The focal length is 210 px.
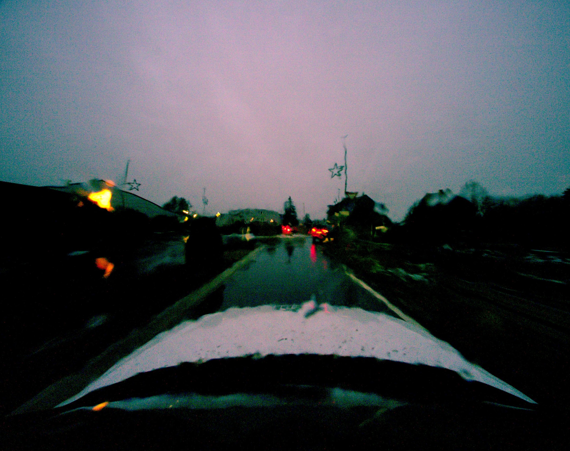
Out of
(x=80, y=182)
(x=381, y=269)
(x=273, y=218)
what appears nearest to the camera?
(x=381, y=269)

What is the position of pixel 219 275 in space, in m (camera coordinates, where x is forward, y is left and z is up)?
(5.98, 1.95, -1.43)

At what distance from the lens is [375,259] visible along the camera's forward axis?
8.58 meters

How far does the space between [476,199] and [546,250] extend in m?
6.31

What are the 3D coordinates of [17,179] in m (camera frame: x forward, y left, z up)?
(8.75, 11.15, 1.80)

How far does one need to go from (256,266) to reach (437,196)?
5857 cm

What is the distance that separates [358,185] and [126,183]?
2396cm

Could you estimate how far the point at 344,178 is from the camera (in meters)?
14.7

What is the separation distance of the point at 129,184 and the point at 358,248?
24.8 metres

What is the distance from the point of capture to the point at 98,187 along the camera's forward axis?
31890 millimetres

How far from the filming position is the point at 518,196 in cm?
3812

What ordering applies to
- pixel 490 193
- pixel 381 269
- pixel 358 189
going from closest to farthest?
pixel 381 269 → pixel 358 189 → pixel 490 193

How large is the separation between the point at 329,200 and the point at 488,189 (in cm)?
1521

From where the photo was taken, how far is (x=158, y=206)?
1556 inches

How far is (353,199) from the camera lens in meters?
14.7

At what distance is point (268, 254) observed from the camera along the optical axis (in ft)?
81.2

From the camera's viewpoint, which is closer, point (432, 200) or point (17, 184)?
point (17, 184)

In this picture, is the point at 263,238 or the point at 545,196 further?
the point at 545,196

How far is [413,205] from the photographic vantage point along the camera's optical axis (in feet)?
124

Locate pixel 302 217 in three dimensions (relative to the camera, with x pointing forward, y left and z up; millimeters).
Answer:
(64302, -3978, 2101)

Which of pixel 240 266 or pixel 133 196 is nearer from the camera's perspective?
pixel 240 266

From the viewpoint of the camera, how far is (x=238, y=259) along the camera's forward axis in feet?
28.7

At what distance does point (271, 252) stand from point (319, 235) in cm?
668
